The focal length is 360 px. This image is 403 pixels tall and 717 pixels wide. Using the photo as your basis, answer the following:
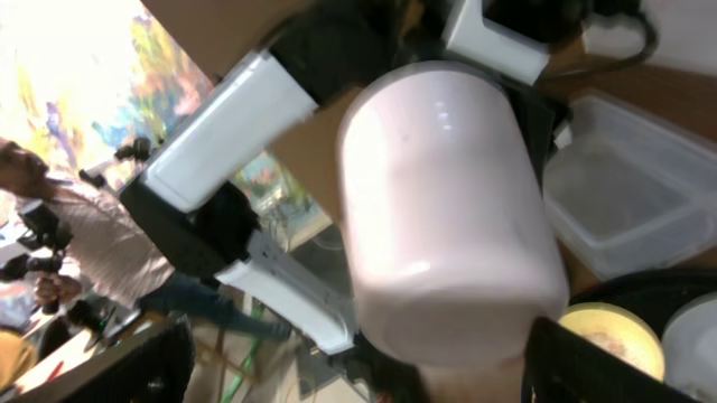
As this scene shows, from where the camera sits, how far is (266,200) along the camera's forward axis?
268.3 centimetres

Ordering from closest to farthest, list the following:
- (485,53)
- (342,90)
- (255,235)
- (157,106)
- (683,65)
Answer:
(485,53) → (342,90) → (255,235) → (683,65) → (157,106)

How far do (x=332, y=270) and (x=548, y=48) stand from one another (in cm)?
209.5

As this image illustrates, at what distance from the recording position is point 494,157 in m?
0.11

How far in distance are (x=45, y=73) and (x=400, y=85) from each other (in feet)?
9.50

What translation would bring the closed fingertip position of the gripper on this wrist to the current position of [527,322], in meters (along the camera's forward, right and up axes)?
(-0.002, 0.044, 0.003)

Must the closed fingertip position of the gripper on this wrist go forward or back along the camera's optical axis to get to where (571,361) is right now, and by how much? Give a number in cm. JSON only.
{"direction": "back", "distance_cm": 2.1}

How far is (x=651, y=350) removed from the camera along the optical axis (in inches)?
15.88

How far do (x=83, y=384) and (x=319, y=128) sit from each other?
2.754 feet

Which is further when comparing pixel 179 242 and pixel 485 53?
pixel 179 242

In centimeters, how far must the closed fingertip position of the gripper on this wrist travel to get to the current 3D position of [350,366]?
44.6

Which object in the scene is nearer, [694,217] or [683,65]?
[694,217]

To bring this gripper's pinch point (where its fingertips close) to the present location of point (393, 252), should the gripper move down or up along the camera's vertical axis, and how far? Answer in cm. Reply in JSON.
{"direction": "up", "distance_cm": 2.1}

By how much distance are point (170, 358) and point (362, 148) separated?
3.24 inches

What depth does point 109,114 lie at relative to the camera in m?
2.36

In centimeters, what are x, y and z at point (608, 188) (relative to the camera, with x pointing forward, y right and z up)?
(62.1, 43.7, 2.1)

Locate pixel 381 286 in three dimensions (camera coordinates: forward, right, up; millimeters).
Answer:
(96, 7, -23)

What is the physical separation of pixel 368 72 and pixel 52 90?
2808mm

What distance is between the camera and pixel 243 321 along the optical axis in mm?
1967

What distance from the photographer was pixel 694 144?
1.559 ft

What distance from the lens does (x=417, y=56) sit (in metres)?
0.17

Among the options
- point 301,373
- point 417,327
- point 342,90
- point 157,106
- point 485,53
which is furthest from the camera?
point 157,106

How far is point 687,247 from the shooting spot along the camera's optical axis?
0.48 metres

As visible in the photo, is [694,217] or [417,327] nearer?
[417,327]

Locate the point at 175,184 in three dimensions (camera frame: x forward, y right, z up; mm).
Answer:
(329, -164, 15)

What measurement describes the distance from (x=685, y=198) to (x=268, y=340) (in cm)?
203.3

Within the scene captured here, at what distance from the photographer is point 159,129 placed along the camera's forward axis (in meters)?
2.47
